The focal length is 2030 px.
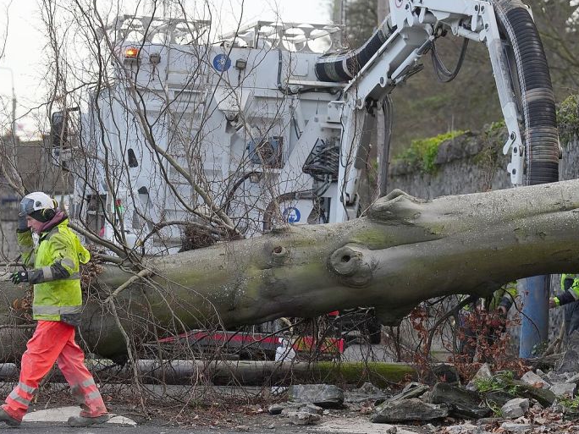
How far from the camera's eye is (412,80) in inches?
2060

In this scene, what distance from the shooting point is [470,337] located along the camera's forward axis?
16516 mm

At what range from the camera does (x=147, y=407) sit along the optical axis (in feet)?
47.0

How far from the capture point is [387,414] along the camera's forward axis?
45.6 ft

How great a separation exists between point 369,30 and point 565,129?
108 feet

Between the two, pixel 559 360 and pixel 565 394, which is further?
pixel 559 360

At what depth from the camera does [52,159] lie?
1619cm

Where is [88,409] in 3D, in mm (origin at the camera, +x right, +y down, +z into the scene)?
(-1331, 1277, 13421)

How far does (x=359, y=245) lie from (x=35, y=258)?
2.23 meters

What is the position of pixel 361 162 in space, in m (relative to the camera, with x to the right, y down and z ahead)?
(0.82, -0.62, 23.19)

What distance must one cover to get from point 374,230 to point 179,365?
7.06 ft

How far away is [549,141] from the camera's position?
16925 millimetres

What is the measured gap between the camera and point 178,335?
1471cm

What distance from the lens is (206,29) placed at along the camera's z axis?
1654 centimetres

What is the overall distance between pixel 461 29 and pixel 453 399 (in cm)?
623

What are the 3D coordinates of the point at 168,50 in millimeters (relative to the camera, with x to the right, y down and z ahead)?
(-1097, -1516, 18441)

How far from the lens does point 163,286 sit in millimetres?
14501

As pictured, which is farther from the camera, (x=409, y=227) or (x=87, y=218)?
(x=87, y=218)

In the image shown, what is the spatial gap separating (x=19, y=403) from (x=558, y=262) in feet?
12.9

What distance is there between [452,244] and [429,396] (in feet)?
3.96

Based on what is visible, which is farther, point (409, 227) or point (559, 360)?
point (559, 360)
